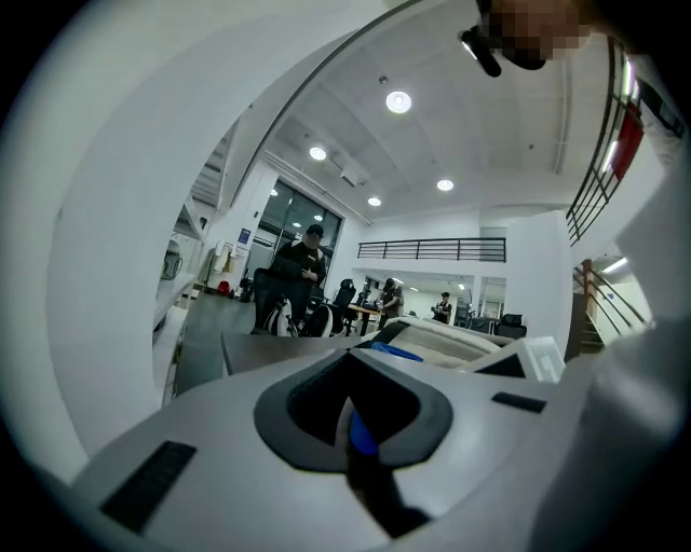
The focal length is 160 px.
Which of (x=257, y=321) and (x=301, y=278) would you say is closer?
(x=257, y=321)

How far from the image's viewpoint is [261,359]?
1.145ft

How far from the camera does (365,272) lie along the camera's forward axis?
8015 millimetres

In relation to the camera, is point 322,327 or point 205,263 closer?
point 322,327

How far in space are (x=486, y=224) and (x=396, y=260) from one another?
3.834 m

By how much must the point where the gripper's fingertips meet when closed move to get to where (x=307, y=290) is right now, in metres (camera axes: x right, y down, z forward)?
(-0.382, 0.130, 1.468)

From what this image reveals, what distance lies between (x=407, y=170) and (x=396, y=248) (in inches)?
125.05

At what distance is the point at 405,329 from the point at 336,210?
7391mm

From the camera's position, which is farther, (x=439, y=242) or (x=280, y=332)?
(x=439, y=242)

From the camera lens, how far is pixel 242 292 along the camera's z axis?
15.024 ft

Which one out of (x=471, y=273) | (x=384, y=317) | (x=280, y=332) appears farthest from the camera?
(x=471, y=273)

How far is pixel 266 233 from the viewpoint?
540.4 cm

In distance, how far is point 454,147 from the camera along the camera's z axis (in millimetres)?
3814

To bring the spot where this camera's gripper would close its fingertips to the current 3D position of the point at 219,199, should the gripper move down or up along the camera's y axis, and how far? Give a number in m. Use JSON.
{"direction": "up", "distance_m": 0.791}

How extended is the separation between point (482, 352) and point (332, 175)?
729.9 cm

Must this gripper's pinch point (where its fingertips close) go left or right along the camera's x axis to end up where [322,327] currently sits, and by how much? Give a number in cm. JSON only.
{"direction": "left", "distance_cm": 18.0}

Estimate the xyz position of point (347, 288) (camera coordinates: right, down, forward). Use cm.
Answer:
(3.1, 25.0, 246.0)

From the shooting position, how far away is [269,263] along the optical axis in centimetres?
553.0

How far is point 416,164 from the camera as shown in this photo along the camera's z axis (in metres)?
4.961

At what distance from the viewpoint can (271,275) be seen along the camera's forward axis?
122.4cm

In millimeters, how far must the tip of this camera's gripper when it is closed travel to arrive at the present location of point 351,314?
4320

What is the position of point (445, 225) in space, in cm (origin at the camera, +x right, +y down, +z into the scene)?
(403.4, -186.3, 583.0)

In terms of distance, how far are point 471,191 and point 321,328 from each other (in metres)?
7.395

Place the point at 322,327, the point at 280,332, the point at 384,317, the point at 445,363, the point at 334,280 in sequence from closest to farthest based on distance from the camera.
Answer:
1. the point at 445,363
2. the point at 280,332
3. the point at 322,327
4. the point at 384,317
5. the point at 334,280

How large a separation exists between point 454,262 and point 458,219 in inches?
76.64

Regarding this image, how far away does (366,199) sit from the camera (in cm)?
745.0

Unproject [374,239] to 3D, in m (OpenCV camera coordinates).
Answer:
(1.418, -1.575, 7.792)
